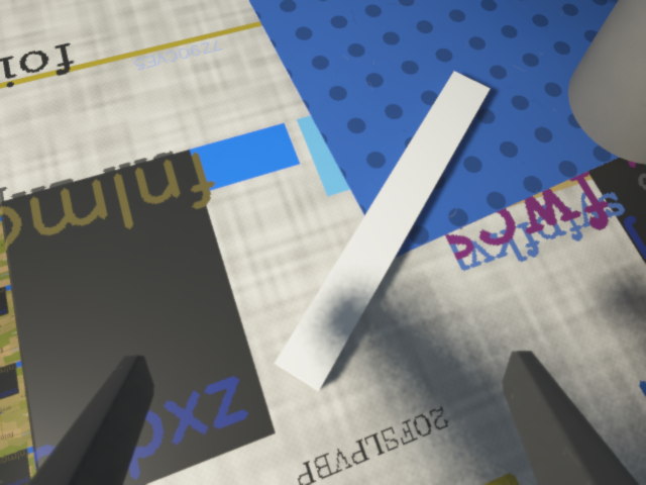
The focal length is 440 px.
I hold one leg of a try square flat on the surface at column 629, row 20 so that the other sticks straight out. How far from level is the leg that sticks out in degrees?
5
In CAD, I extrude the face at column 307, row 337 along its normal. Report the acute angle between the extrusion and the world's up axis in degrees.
0
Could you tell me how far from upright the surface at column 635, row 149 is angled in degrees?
8
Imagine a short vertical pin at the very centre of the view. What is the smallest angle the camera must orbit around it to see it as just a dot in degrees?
20
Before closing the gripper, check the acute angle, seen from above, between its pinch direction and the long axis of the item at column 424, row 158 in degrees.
59
